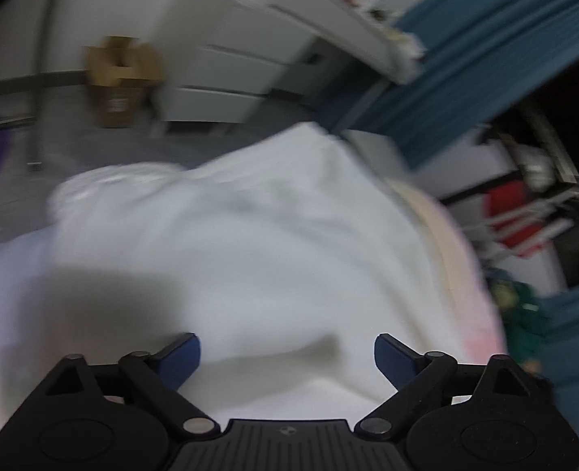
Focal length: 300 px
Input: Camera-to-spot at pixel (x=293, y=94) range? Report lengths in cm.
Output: The spot at pixel (x=293, y=94) has a depth from the camera of 190 centimetres.
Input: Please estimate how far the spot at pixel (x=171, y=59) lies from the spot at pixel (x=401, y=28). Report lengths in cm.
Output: Measured point to point, the spot at pixel (x=171, y=59) and the spot at pixel (x=401, y=28) are 144 centimetres apart.
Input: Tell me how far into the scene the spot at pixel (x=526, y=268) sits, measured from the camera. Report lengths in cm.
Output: The range from the camera to the spot at pixel (x=526, y=268) is 139 centimetres.
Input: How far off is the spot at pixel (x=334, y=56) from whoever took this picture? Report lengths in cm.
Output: Relative to the camera, the spot at pixel (x=334, y=56) sits at a depth of 166 centimetres.
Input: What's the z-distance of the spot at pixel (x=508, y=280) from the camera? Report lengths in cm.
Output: The spot at pixel (x=508, y=280) appears at a camera distance of 133 centimetres.
